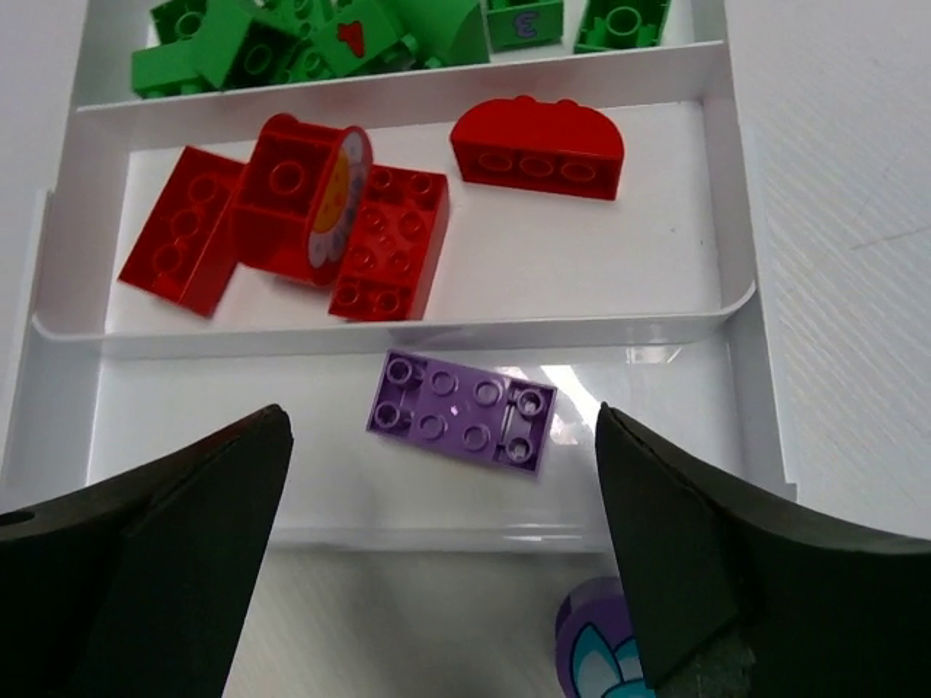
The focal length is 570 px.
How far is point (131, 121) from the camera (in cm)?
24.6
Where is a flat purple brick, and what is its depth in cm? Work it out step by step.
Location: (461, 410)
Opposite edges: (379, 390), (547, 434)
Apparent size = √((547 − 379)² + (434 − 390)²) = 174 px
True size ≈ 6.3 cm
Distance = focal length × true size ÷ apparent size = 570 × 6.3 ÷ 174 = 20.6 cm
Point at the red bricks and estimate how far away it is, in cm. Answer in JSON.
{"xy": [293, 220], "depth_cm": 19.9}
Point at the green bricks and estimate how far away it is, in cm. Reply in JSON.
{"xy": [288, 41], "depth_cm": 23.9}
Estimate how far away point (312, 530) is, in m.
0.219
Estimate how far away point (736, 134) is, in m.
0.190
